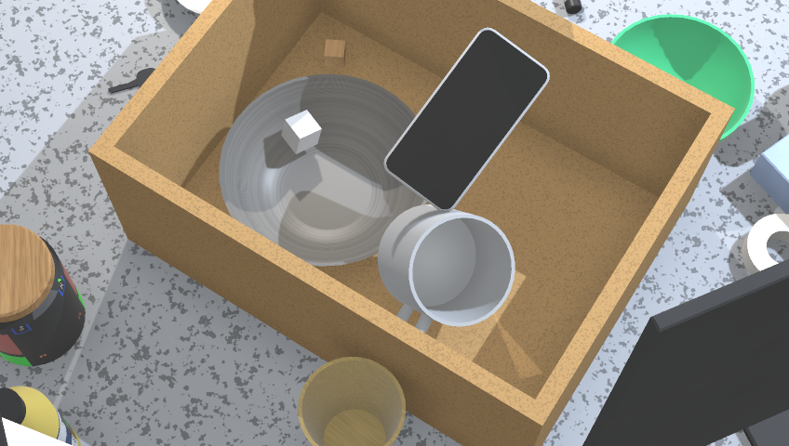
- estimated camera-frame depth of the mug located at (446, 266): 112.9 centimetres
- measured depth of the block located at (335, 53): 122.9 centimetres
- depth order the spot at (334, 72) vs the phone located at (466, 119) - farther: the spot at (334, 72)
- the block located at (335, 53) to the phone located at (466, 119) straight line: 21.9 centimetres
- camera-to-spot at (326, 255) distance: 114.4 centimetres
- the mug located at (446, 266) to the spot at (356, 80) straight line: 18.7 centimetres
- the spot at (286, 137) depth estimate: 118.5 centimetres
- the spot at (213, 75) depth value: 112.1 centimetres
